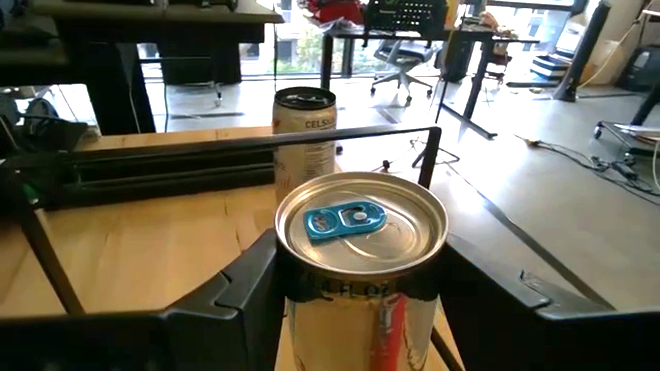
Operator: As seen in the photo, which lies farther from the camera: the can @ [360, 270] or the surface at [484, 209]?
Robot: surface at [484, 209]
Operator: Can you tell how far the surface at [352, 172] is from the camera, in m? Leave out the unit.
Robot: 0.12
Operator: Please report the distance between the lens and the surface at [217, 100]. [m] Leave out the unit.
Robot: 2.88
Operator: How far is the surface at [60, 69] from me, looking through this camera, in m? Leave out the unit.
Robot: 0.65
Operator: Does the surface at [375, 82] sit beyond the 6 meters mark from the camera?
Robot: no
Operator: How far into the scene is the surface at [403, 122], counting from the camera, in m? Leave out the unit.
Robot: 2.88
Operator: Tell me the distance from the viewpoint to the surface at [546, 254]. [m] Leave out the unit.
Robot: 1.63
